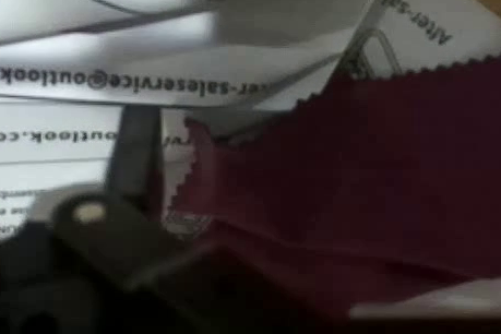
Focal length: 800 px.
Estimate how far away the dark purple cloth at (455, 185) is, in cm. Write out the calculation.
Physical size ≈ 6.1 cm
Edges: (417, 72), (486, 277)
Size in pixels = √((486 - 417)² + (277 - 72)²) = 216 px
Distance = focal length × physical size / size in pixels = 800 × 6.1 / 216 = 22.6 cm
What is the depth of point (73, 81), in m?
0.205
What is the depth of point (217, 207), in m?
0.209
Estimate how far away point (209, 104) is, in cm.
20.9
